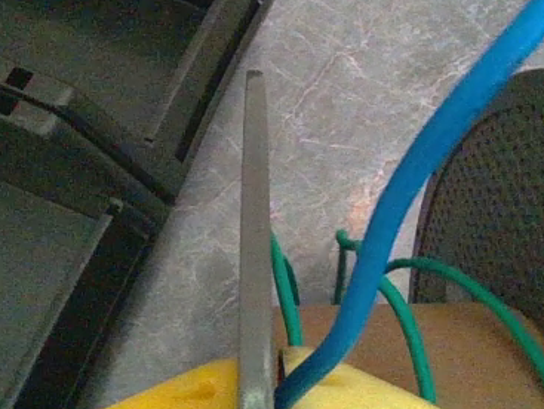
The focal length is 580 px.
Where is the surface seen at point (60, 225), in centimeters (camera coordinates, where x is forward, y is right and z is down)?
(24.8, -9.0, 0.9)

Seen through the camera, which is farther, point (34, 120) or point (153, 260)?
point (153, 260)

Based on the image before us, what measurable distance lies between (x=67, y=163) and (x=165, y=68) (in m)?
0.099

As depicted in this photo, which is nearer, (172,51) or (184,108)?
(184,108)

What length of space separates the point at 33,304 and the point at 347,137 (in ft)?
0.526

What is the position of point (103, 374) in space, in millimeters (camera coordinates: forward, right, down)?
(237, -68, 68)

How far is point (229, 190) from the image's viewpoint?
0.879 feet

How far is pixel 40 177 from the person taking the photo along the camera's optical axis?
223mm

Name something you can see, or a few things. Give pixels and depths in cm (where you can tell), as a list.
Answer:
- black divided bin (20, 6): 28.0 cm
- blue cable (492, 71)
- green cable (507, 323)

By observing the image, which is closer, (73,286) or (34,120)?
(34,120)

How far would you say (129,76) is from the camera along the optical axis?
277 millimetres

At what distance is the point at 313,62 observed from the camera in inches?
11.64

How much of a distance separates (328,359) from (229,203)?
201mm

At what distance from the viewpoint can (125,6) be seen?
0.287 meters

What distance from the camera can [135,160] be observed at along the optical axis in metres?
0.210

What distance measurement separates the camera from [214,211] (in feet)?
0.866

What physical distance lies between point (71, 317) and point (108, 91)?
0.117 m

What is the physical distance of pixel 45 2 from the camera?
0.282m
